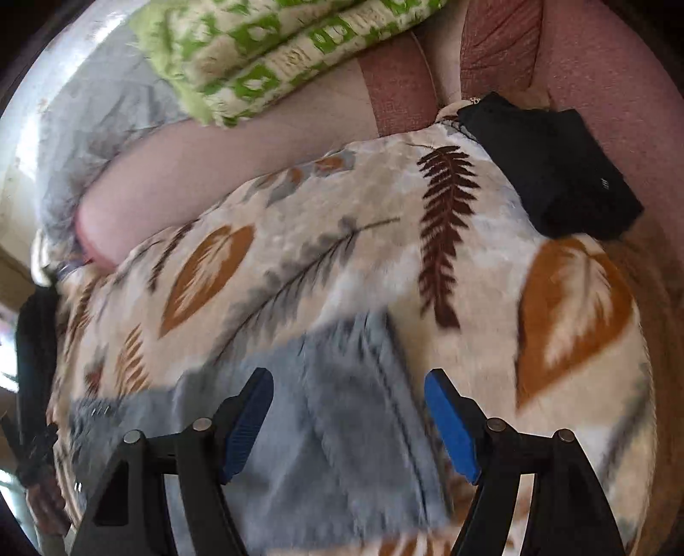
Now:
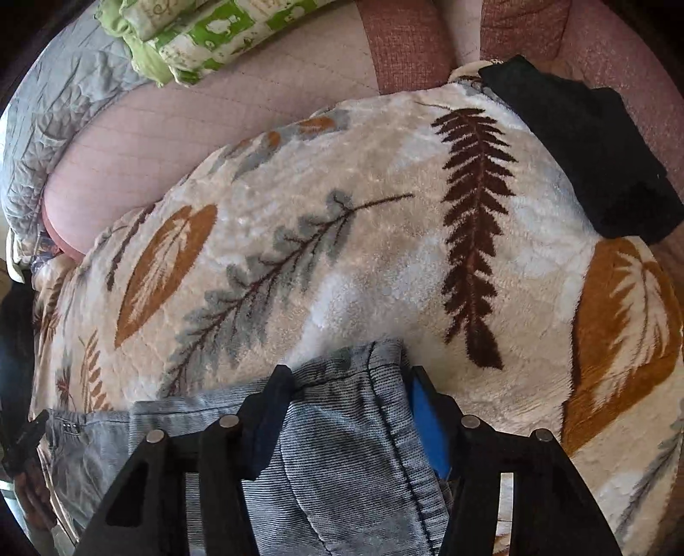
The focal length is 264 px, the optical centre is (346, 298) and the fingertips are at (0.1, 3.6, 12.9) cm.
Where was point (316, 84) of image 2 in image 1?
[328, 128]
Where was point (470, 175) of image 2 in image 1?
[442, 202]
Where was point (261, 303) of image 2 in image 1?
[293, 294]
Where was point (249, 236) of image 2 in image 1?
[282, 249]
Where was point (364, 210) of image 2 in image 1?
[365, 230]
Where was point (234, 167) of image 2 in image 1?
[265, 196]
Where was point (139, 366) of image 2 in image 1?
[184, 348]
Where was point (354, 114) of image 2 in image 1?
[359, 155]
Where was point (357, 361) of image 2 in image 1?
[357, 327]
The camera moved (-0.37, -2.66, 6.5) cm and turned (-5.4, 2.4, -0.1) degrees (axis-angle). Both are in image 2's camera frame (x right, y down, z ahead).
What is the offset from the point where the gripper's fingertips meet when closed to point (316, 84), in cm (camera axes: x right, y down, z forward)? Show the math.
Same point in image 1: (328, 128)
Lens distortion: too large to triangulate
Estimated depth ≈ 20.0 cm
Right of the camera ≈ -3.1 cm
Down from the camera ≈ -21.7 cm
From the fingertips = (right, down, depth) − fingertips = (-3.1, -21.7, 20.0) − (0.1, 3.6, 12.9) = (-3.2, -25.3, 7.1) cm
Would the fingertips close on that exact spot? no
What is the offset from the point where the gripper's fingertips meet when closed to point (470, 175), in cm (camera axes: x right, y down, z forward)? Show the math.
Same point in image 1: (442, 202)
Lens distortion: too large to triangulate
Estimated depth ≈ 14.7 cm
Right of the camera ≈ 8.2 cm
Down from the camera ≈ -8.1 cm
From the fingertips = (right, down, depth) − fingertips = (8.2, -8.1, 14.7) − (0.1, 3.6, 12.9) = (8.1, -11.7, 1.8) cm
Would the fingertips close on that exact spot? no
